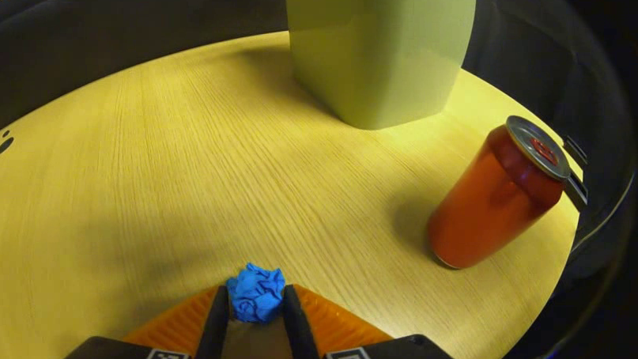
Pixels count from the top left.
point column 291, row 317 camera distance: 11 centimeters
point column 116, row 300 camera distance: 11 centimeters
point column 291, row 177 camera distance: 21 centimeters
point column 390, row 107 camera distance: 25 centimeters
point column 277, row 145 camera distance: 23 centimeters
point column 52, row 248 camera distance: 12 centimeters
